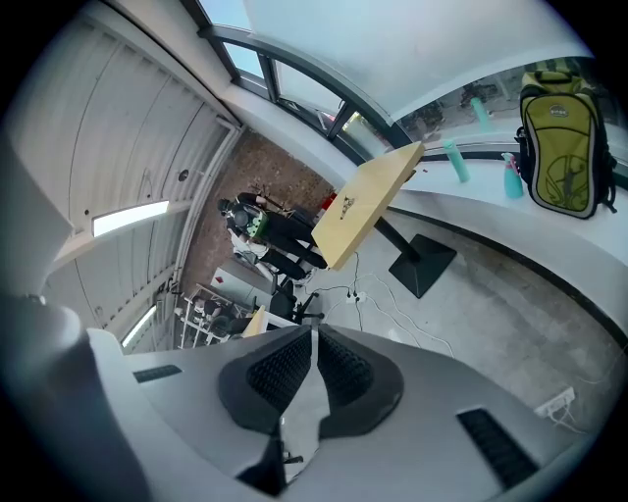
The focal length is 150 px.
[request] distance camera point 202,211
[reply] Around 281cm.
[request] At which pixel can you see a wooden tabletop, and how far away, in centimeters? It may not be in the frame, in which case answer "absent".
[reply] 365,202, 58cm
